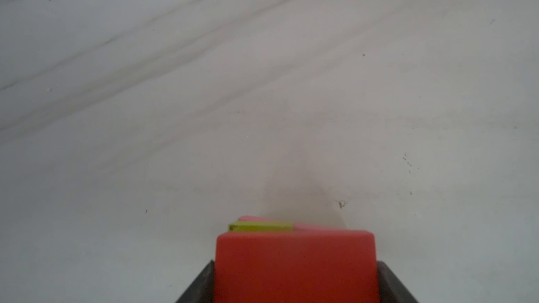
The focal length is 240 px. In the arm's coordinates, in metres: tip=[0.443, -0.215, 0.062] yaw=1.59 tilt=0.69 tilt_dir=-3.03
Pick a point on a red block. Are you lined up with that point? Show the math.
Red block: pixel (296, 280)
Where the gripper would land if it went straight down: (295, 278)
Offset right in the image ~ 0.001 m
Offset up in the image ~ 0.001 m
Image right, in the arm's axes = (cos(yaw), sin(yaw)) = (cos(1.59), sin(1.59)) = (-0.019, 1.000)
Image up, in the arm's axes = (-sin(yaw), cos(yaw)) = (-1.000, -0.019)
Move = offset right * image right + offset up * image up = 0.001 * (-0.019, 1.000) + 0.001 * (-1.000, -0.019) = (-0.001, 0.001) m
Goal = tip + move = (0.443, -0.215) + (-0.001, 0.001) = (0.442, -0.214) m
Length of the move = sqrt((-0.001)**2 + 0.001**2) = 0.001 m
Lined up (within 0.02 m)? 0.001 < 0.02, so yes
